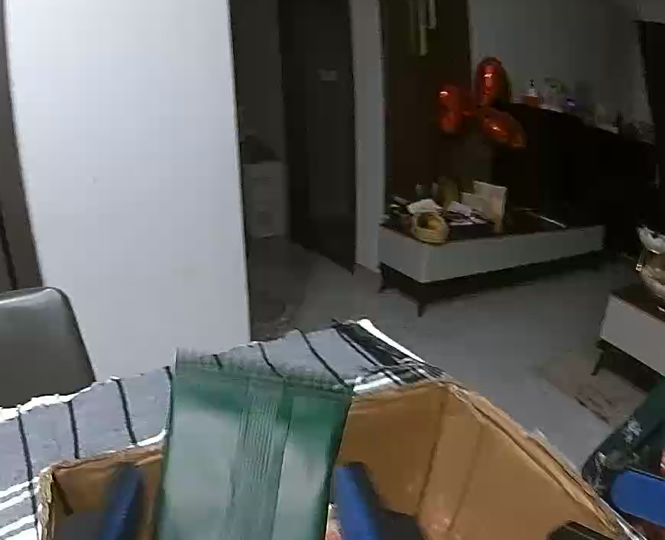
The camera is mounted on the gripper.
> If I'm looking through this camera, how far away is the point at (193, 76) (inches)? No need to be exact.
Somewhere near 46 inches.
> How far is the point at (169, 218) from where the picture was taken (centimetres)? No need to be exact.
Around 125 centimetres.
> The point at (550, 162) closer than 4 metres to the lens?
Yes.
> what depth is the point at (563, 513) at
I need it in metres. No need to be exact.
Roughly 0.19 metres.
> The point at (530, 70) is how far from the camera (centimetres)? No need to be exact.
Depth: 286 centimetres.
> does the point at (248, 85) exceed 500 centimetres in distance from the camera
No.
